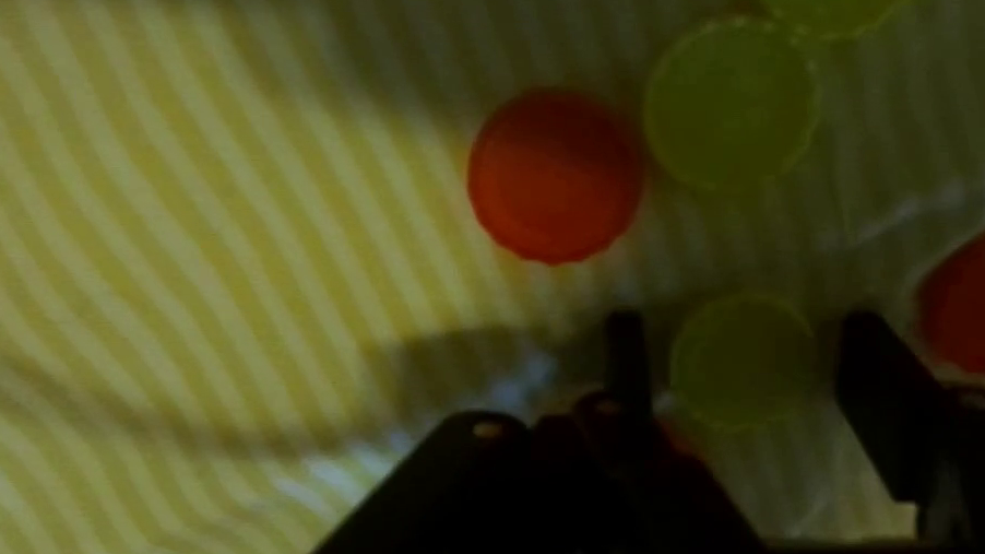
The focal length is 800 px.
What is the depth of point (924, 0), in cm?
13.7
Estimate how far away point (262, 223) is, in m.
0.145
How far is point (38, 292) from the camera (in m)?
0.146
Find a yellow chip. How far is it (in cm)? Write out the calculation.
Location: (740, 367)
Endpoints: (669, 362), (821, 362)
Apparent size = 821 - 669 = 152 px
True size ≈ 3.1 cm
Depth = focal length * true size / apparent size = 800 * 3.1 / 152 = 16.3 cm
